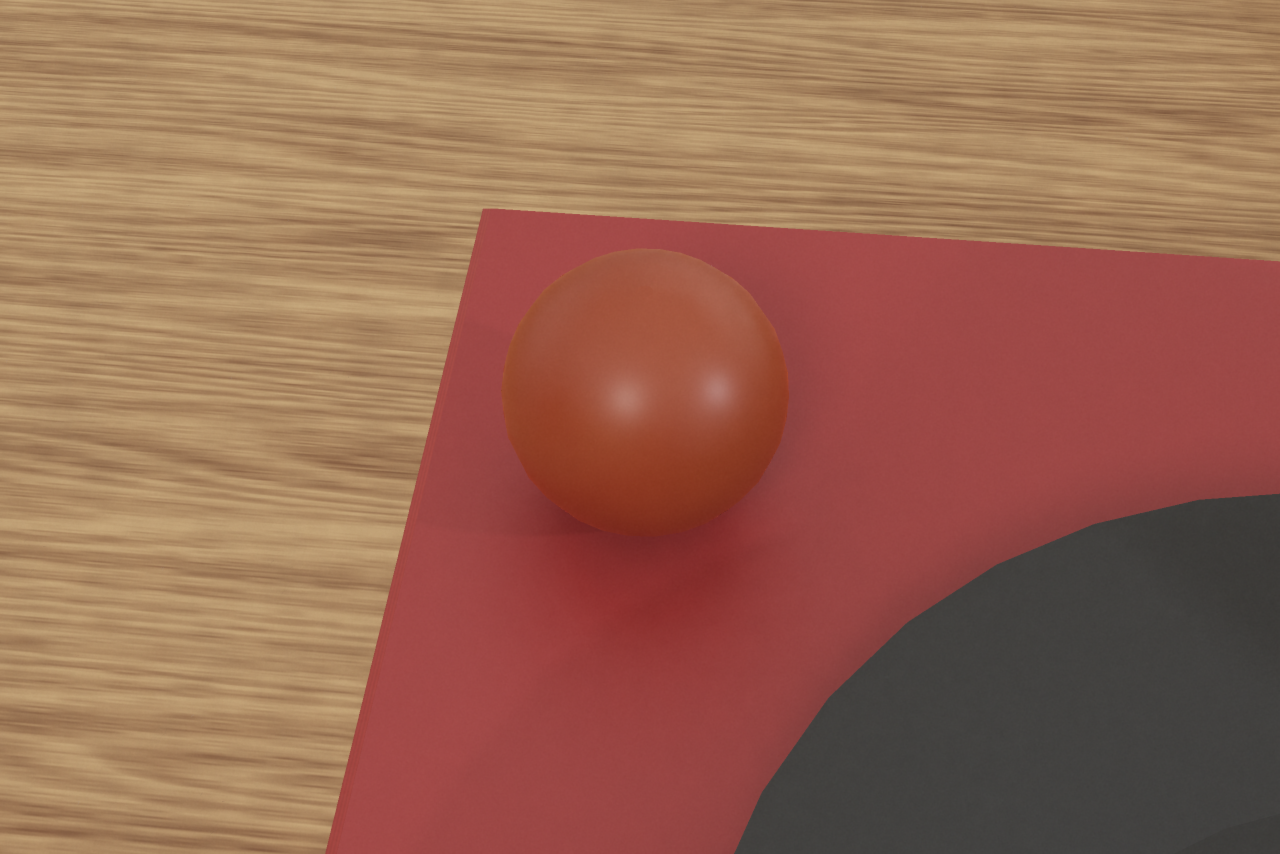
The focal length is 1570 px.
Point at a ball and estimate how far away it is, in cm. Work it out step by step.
Position in the image: (645, 392)
Opposite edges: (519, 459), (772, 326)
Span in the image = sqrt((772 - 519)^2 + (459 - 326)^2) = 286 px
Physical span ≈ 3.8 cm
Depth = focal length * physical span / span in the image = 1570 * 3.8 / 286 = 20.9 cm
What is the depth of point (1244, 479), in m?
0.23
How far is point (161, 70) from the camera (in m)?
1.49
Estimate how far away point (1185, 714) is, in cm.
19.6
